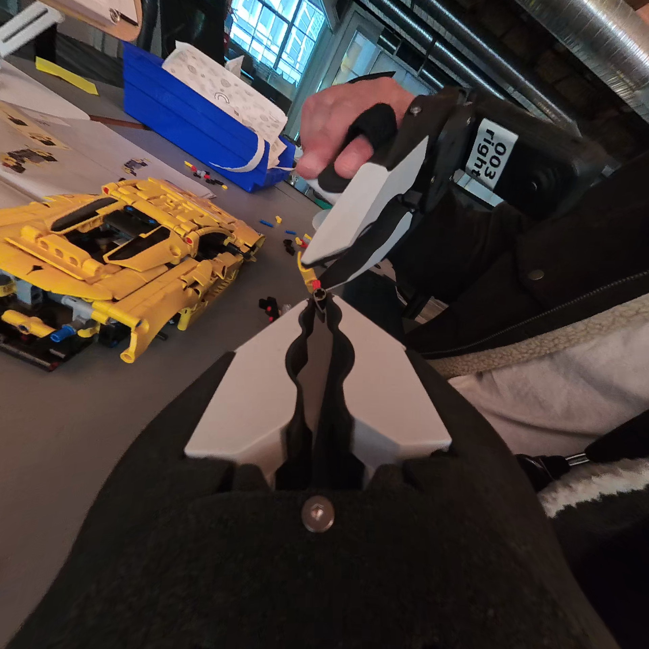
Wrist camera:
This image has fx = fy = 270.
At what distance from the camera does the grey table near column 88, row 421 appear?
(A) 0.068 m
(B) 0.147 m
B
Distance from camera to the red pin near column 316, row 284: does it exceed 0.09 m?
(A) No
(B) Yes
B
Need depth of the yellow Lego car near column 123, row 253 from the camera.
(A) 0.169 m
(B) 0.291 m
A
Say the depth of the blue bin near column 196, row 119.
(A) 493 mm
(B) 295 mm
A
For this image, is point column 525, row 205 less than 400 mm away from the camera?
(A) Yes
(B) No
A
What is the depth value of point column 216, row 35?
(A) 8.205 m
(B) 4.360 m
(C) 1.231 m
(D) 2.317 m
C
